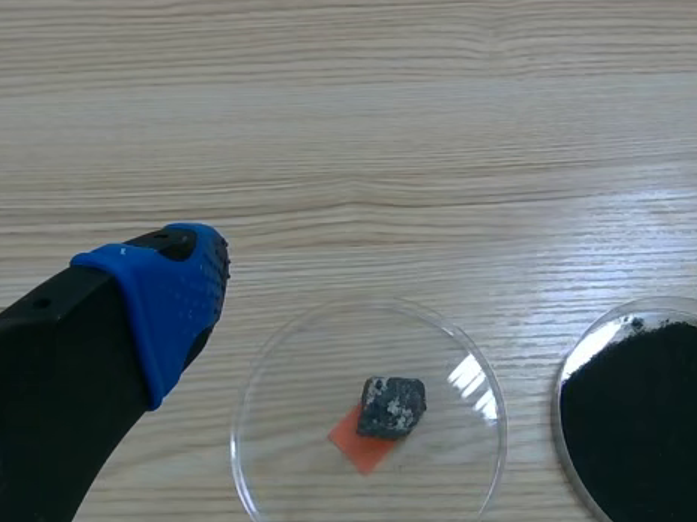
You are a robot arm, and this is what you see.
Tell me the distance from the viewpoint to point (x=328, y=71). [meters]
approx. 0.278 meters
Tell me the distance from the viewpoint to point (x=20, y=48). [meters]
approx. 0.299 meters
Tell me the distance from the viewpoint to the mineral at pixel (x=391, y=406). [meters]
approx. 0.185 meters
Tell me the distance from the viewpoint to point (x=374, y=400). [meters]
approx. 0.186 meters
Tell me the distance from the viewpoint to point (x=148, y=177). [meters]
approx. 0.258 meters
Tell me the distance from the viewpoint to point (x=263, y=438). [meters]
approx. 0.203 meters
